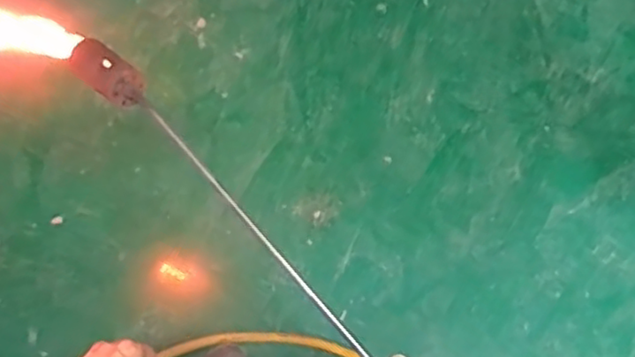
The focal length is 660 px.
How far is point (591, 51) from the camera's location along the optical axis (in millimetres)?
1424

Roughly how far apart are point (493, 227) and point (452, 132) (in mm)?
218

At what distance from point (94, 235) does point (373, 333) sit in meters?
0.573

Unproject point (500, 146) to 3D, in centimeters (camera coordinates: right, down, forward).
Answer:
(36.7, -6.2, 132.4)

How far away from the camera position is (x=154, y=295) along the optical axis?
4.017ft

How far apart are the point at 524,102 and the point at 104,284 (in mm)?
915

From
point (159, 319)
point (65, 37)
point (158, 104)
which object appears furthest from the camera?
point (158, 104)

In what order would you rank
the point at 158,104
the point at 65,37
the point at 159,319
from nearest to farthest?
the point at 65,37
the point at 159,319
the point at 158,104

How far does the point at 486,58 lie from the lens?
1.422m

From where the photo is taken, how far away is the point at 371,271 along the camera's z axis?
122.2 centimetres

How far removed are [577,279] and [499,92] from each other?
419 mm

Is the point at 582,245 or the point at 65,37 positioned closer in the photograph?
the point at 65,37

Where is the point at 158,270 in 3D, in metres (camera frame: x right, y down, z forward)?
(-0.301, 0.177, 1.241)

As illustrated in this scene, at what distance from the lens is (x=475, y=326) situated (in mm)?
1171

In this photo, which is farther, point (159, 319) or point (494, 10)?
point (494, 10)

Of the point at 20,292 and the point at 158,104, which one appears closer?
the point at 20,292

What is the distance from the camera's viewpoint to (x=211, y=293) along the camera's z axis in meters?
1.221

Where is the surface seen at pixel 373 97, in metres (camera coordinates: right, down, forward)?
(0.118, -0.167, 1.397)

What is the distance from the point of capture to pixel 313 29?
1.473 m

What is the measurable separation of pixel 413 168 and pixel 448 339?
34.5 cm

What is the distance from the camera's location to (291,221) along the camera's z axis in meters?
1.268

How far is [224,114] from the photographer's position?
1382 mm

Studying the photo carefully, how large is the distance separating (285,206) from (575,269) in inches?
22.03
